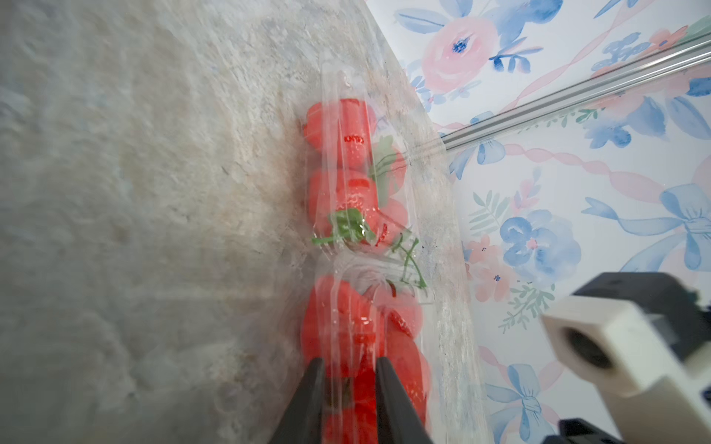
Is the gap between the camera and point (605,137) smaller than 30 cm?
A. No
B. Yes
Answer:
A
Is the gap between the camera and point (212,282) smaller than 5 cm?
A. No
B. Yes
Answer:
A
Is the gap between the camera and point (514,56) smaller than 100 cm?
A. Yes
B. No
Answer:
A
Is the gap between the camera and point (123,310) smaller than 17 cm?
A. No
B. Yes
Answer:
B
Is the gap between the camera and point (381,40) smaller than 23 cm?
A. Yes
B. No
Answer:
B
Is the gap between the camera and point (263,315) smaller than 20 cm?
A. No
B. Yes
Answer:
B
